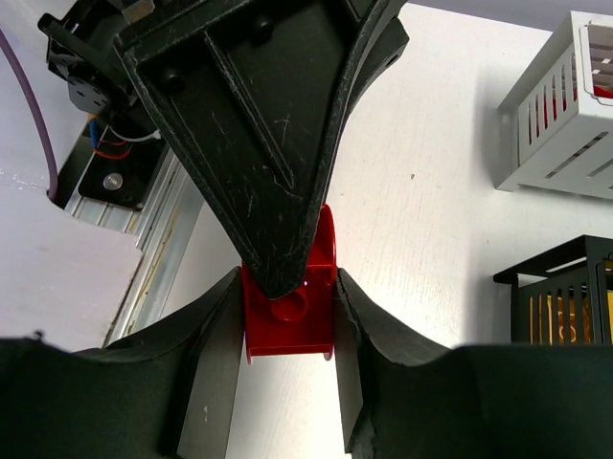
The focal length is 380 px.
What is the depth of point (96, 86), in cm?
29.2
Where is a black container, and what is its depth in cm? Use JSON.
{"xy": [576, 270], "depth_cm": 26.0}
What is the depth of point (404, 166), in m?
0.41
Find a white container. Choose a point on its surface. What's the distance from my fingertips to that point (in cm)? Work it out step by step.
Where the fingertips would meet: pixel (290, 276), depth ~ 14.9 cm
White container: pixel (560, 142), depth ~ 31.3 cm
Forward = object depth - fingertip depth = 31.3 - 14.9 = 16.4 cm
Right of the fingertips ~ 22.1 cm
Down from the fingertips ~ -9.4 cm
Total distance = sqrt(forward**2 + right**2 + down**2) = sqrt(16.4**2 + 22.1**2 + (-9.4)**2) = 29.1 cm
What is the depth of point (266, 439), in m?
0.32
